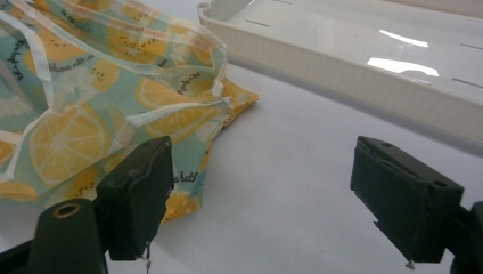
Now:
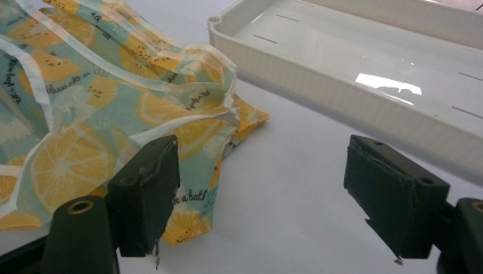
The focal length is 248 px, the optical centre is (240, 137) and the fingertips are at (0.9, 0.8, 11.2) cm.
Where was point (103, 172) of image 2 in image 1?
[98, 151]
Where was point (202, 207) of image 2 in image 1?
[192, 188]
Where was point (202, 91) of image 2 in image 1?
[192, 73]
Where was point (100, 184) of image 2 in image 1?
[95, 161]
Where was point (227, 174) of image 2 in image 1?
[216, 154]
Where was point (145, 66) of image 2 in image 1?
[136, 54]
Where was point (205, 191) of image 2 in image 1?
[196, 173]
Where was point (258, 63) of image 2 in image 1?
[247, 45]
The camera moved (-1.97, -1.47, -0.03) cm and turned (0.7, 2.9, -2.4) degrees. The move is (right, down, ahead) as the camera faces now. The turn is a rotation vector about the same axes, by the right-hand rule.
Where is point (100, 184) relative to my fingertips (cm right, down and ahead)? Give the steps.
Match in image 1: (95, 161)
Lens distortion: small
With the camera's turn undone = (95, 161) rotated by (-0.7, -2.9, 2.4) degrees = (76, 158)
Disparity in y = 158 - 184 = -26 px
Pixels from centre = 158 - 137 = 21 px
Depth = (focal length * move down - pixels from centre * move ahead) / disparity = (248 * (-1.47) - 21 * (-0.03)) / (-26) = (-364.56 - (-0.63)) / (-26) = -363.93 / (-26) = 14.0 cm
Right of the camera = (x - centre x) * depth / focal length = (100 - 240) * 14.0 / 248 = -7.9 cm
Down from the camera = (y - centre y) * depth / focal length = (184 - 137) * 14.0 / 248 = 2.7 cm
Offset = (right, down, depth) - fingertips = (-7.9, 2.7, 14.0) - (0.9, 0.8, 11.2) = (-8.8, 1.9, 2.8) cm
Is that point where the fingertips would close? no
